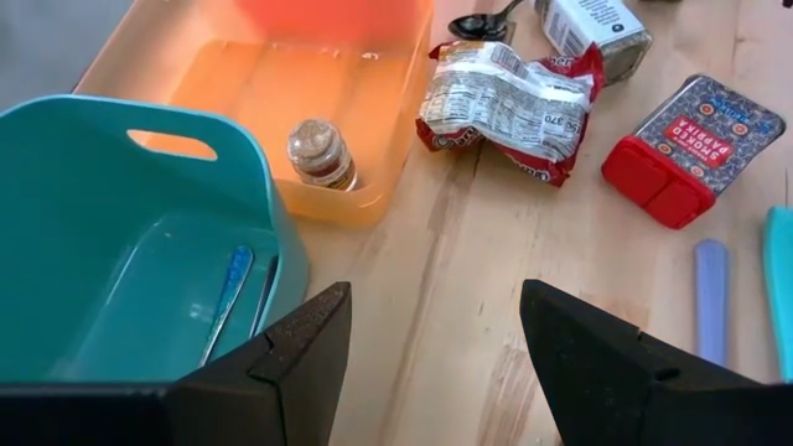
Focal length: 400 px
For a student exercise: find the displacement, in the gripper frame, from the fingertips to the orange bin seen at 299,87. Measure in centimeters. Round it. Don't use digits. Answer: Left ten centimetres, up five centimetres, forward twenty-nine centimetres.
Which is the closer one to the gripper tips, the green bin seen at 113,249 or the small spice jar seen at 320,153? Answer: The small spice jar.
